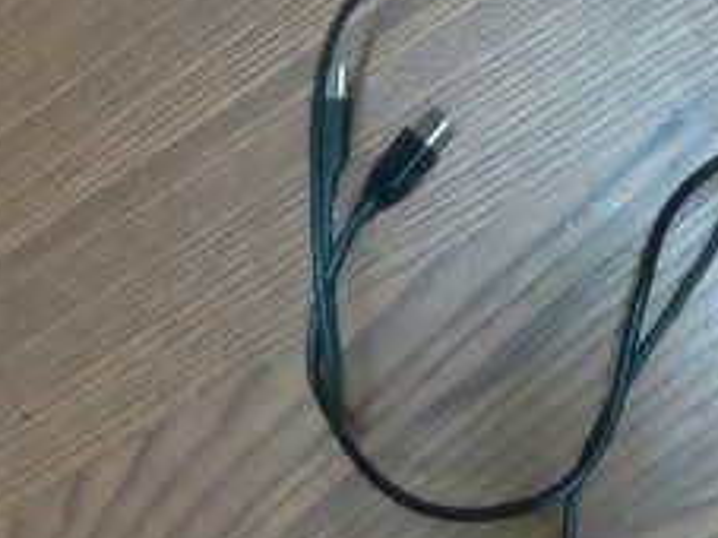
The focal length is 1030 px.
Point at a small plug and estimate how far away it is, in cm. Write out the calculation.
Pixel: (406, 159)
Opposite edges: (370, 202), (445, 116)
Span in pixels = sqrt((445 - 370)**2 + (202 - 116)**2) = 114 px
Real span ~ 4.2 cm
Depth = focal length * real span / span in pixels = 1030 * 4.2 / 114 = 37.9 cm
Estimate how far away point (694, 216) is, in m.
0.366
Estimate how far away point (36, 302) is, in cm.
40.1
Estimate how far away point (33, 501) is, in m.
0.396
